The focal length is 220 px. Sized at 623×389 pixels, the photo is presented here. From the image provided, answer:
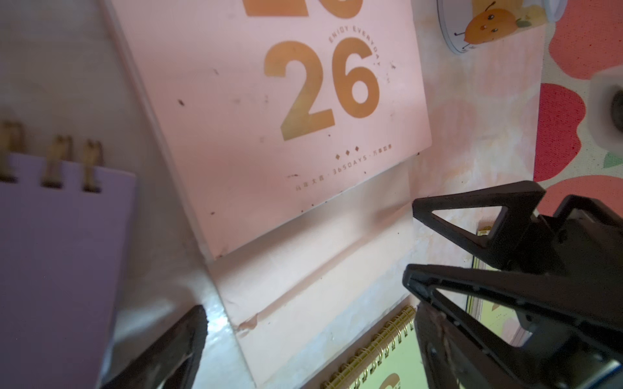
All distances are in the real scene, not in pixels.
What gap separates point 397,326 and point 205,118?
201mm

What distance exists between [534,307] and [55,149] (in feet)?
0.625

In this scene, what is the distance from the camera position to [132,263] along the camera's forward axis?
0.084 m

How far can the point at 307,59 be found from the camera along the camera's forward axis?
0.350ft

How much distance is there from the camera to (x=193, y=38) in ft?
0.271

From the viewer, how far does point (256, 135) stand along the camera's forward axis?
99 millimetres

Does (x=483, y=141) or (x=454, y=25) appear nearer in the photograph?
(x=454, y=25)

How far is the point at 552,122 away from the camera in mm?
419

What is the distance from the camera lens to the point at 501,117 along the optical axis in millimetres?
282

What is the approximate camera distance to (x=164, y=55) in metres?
0.080

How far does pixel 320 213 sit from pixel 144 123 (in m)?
0.091

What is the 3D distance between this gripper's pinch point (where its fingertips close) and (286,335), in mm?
44

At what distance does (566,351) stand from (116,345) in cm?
18.3

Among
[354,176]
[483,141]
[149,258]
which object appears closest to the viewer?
[149,258]

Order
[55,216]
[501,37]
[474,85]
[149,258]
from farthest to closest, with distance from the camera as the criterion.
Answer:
[474,85] → [501,37] → [149,258] → [55,216]

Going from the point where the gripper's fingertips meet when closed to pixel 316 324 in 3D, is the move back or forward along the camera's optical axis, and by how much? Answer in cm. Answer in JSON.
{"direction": "forward", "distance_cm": 4.3}

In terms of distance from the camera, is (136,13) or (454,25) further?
(454,25)

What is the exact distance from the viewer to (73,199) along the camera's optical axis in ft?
0.212

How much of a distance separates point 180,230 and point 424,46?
208mm

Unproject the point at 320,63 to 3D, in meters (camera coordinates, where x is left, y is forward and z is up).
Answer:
(-0.006, 0.110, 0.060)

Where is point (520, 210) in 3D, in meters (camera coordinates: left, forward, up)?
(-0.139, 0.142, -0.012)

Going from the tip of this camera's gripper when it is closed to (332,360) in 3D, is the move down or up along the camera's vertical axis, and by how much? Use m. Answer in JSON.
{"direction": "down", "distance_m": 0.059}

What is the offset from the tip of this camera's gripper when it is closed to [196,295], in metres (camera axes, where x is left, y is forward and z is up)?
(0.050, 0.002, 0.007)

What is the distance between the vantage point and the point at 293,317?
12.8 cm

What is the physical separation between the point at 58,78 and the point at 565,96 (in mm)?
656

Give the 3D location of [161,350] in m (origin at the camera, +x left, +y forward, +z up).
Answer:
(0.047, 0.070, -0.048)
